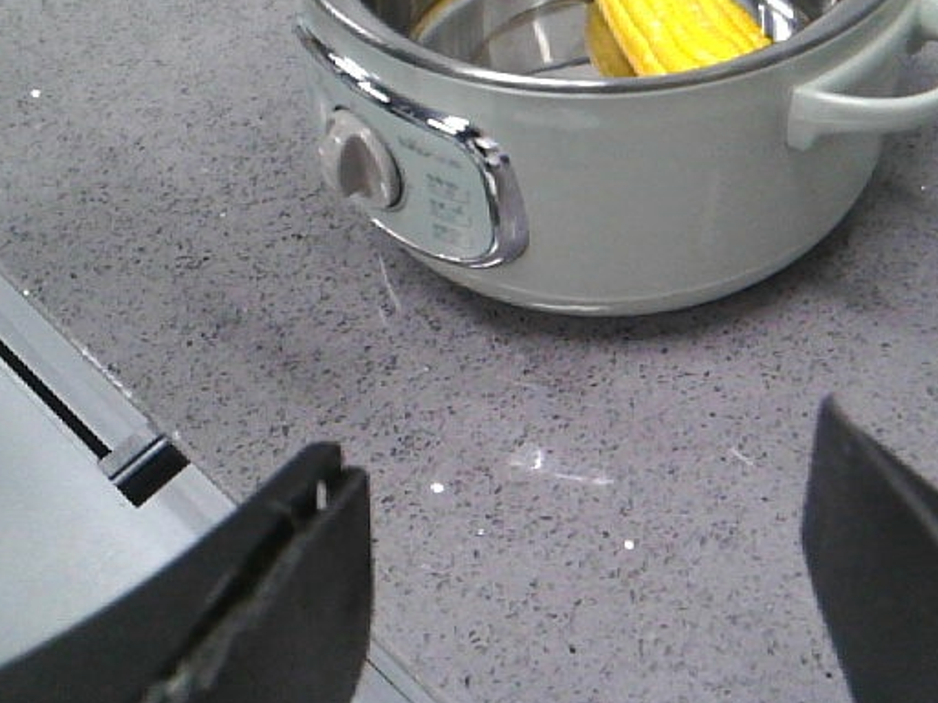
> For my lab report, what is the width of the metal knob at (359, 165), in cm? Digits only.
3.4
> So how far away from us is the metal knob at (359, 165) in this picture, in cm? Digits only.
32.6
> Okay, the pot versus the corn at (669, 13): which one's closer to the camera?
pot
